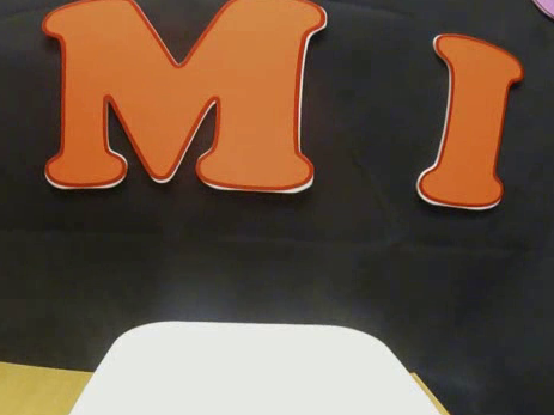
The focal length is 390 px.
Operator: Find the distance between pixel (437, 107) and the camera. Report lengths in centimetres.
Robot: 48.1 cm
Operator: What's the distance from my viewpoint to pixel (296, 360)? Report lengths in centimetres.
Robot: 24.6 cm
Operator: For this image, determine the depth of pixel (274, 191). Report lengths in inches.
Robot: 19.7 in
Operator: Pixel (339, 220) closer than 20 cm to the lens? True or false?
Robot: false
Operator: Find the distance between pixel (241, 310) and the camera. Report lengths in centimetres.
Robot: 55.3 cm
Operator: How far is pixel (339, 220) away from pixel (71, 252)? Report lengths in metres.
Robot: 0.392 m
